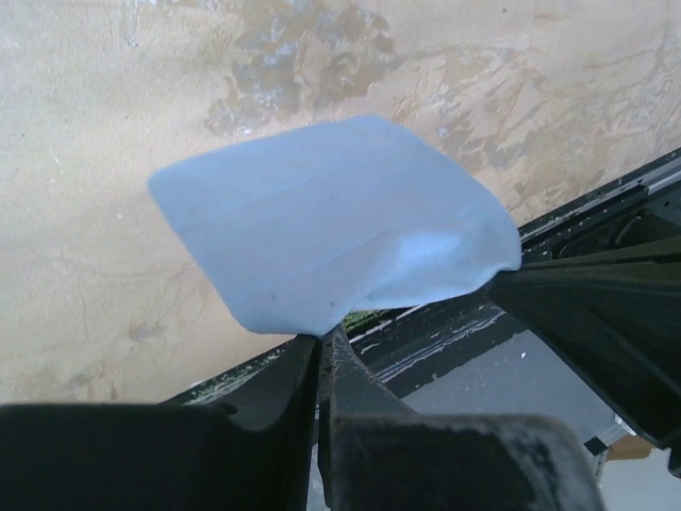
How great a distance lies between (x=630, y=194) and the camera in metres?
0.438

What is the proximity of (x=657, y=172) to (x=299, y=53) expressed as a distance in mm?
412

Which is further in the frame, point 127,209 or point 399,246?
point 127,209

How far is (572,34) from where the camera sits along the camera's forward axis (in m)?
0.311

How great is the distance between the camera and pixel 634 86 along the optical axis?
36.4 cm

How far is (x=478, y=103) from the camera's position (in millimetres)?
308

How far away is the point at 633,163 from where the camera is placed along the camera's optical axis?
0.417 m

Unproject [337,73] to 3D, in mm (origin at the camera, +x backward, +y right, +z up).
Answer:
(-257, -5, 115)

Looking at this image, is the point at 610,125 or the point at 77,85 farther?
the point at 610,125

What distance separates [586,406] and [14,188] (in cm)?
76.8

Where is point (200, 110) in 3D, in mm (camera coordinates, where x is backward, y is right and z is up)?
(-237, -84, 86)

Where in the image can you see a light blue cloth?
(330,224)

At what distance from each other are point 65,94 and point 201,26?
3.06 inches

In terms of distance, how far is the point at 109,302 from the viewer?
27.2 centimetres

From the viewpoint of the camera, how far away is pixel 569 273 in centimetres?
15.5

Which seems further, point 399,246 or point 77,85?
point 77,85

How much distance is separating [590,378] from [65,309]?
0.293 metres

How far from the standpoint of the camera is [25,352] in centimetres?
26.6
